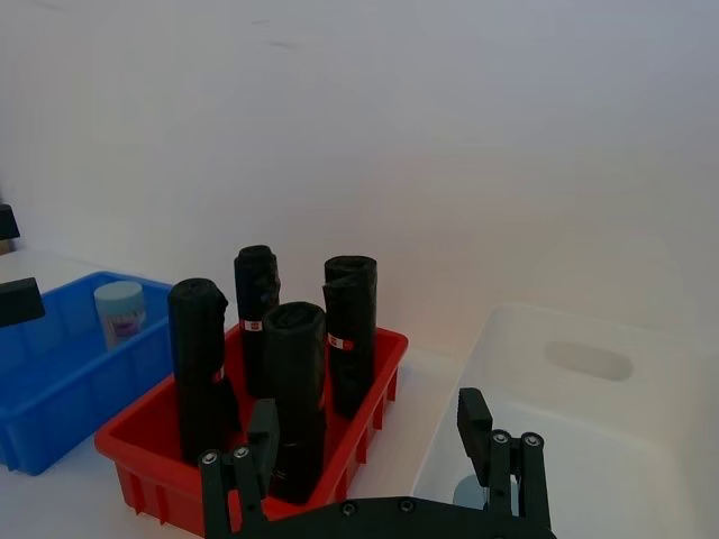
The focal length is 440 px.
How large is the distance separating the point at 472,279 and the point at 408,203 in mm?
114

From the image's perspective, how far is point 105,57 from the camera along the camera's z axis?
593 millimetres

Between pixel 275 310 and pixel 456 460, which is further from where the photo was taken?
pixel 456 460

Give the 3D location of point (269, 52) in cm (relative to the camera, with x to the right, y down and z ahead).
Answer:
(-10.2, -25.0, 50.5)

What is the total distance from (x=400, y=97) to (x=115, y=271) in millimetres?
559

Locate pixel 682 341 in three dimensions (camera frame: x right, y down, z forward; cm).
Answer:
(28.3, 6.3, 38.2)

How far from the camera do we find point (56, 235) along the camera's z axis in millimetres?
770

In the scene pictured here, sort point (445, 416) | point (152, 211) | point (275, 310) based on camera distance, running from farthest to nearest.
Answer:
point (152, 211), point (275, 310), point (445, 416)

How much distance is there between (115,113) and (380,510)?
26.70 inches

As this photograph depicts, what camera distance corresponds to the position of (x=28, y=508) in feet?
1.11

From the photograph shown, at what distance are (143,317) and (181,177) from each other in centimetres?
21.3

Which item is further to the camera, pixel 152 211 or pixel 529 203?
pixel 152 211

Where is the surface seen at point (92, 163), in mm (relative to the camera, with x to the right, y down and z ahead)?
(-407, -164, 673)

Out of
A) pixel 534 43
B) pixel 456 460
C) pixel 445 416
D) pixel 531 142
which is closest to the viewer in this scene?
pixel 445 416

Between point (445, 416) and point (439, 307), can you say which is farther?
point (439, 307)

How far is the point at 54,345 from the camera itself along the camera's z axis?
52.0cm

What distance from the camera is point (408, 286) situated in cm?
54.7

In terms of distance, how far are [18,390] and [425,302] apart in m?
0.46

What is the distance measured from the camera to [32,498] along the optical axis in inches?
13.65

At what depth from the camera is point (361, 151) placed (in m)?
0.51

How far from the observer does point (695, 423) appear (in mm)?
372

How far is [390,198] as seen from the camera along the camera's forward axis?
0.51 m

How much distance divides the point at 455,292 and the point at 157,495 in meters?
0.36
